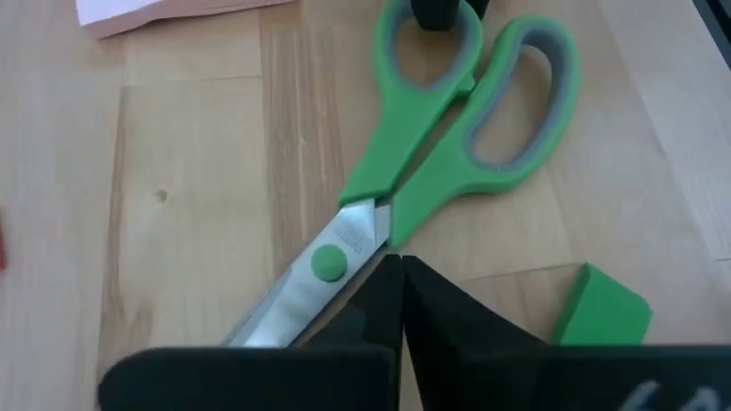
> What's the 3D distance the point at (91, 333) to the point at (619, 95), in inches? Just the number.
6.6
> Estimate the true distance between the point at (511, 99) and the point at (144, 122). (in inches) Just the number.
4.4
> how far away is the point at (91, 333) from the camera in this shot
(in inches) Just the number.
3.5
> Estimate how far from the lens the point at (511, 99) is. (in inches) Just the number.
4.7
> Estimate how far from the lens the point at (585, 147) is. (in inches) Just the number.
4.5
> What's the range from the camera to the point at (619, 95), in inches? Just the number.
4.8
